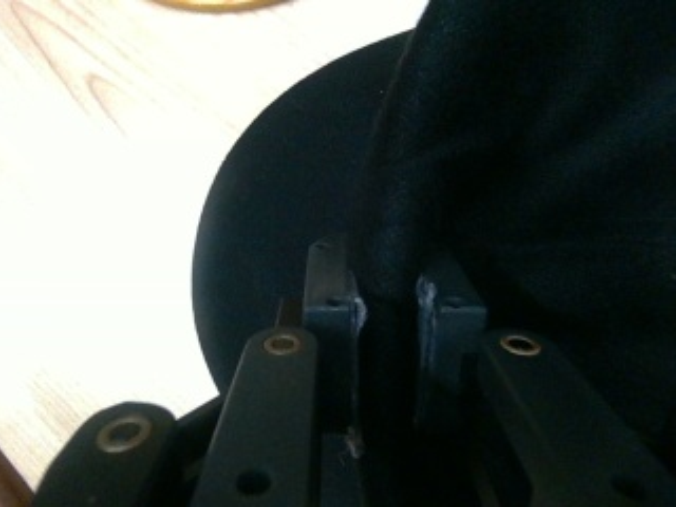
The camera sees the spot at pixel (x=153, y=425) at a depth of 0.059 m.
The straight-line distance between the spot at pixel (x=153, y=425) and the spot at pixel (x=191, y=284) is 0.109 m.
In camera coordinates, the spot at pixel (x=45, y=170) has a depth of 0.177 m.
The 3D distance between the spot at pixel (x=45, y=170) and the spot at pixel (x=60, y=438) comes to 0.104 m.
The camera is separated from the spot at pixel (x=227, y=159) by 0.161 m.
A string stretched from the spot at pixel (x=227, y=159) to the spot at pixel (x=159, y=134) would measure 0.032 m.
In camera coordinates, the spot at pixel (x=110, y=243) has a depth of 0.171 m.
